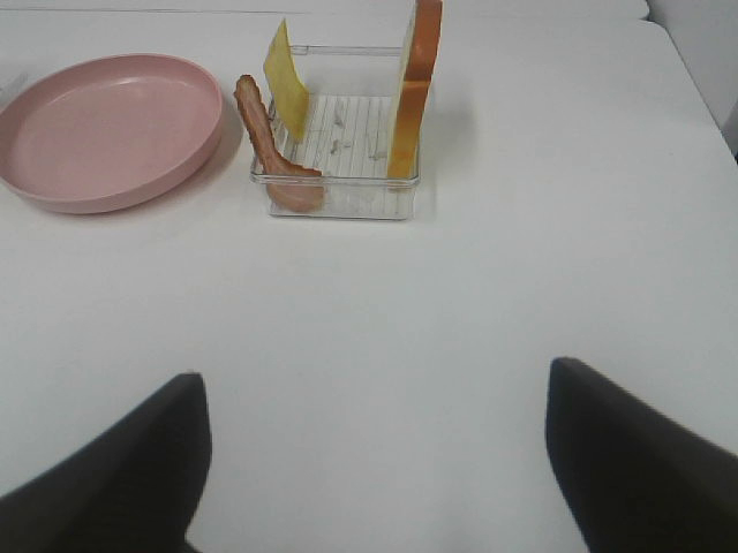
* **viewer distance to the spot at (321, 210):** 18.7 in
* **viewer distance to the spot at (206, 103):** 22.0 in
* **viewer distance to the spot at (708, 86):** 22.3 in
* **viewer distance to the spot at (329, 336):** 16.0 in
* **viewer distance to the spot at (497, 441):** 14.0 in
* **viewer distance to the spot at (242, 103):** 17.2 in
